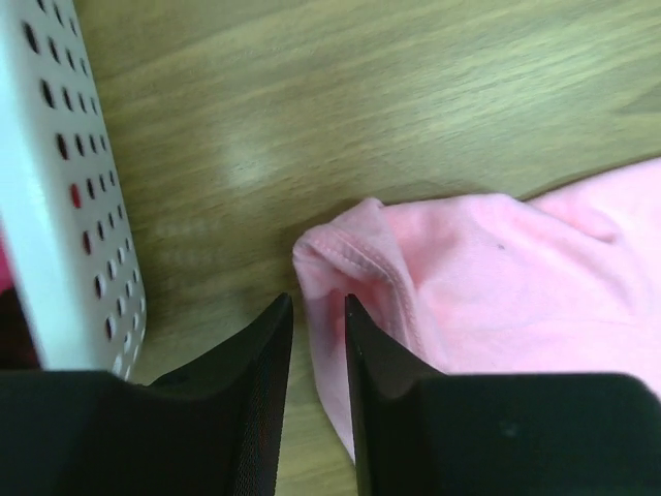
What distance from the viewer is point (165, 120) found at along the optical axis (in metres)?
0.143

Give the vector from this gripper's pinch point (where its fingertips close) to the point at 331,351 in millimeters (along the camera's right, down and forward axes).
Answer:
(5, 23, 12)

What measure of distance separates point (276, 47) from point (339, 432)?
0.157m

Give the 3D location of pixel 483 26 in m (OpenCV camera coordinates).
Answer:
(0.055, -0.083, 0.145)

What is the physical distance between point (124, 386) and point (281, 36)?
5.30 inches

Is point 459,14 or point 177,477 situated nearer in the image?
point 177,477

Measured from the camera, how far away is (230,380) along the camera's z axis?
7.2 cm

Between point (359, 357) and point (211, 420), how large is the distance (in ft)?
0.139

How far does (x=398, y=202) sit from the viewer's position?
0.520ft

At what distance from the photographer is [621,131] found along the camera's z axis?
0.160 m

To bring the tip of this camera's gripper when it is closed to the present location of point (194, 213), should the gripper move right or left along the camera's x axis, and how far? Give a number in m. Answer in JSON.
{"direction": "left", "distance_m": 0.047}

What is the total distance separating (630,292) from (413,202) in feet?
0.322

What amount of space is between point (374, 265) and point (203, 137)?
7.7cm

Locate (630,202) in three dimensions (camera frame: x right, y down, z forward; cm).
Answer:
(12.1, -2.1, 16.3)

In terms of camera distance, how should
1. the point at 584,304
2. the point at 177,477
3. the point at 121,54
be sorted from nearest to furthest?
the point at 177,477 → the point at 121,54 → the point at 584,304

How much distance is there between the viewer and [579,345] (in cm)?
17.1

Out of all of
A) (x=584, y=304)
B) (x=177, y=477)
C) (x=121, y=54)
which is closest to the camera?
(x=177, y=477)

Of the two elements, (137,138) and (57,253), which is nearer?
(57,253)

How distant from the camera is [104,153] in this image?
0.411ft

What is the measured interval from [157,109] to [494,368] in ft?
0.545

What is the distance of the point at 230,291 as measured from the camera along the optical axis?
0.529 ft

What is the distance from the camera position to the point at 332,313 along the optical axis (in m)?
0.155

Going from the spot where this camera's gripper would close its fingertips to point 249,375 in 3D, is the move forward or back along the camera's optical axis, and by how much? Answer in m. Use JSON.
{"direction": "back", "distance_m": 0.072}

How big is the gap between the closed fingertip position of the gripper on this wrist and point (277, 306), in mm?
24

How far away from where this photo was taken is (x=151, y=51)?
137mm

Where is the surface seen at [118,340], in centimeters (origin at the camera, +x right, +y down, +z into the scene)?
(-5.9, 2.4, 11.0)

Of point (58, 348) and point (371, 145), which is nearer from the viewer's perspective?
point (58, 348)
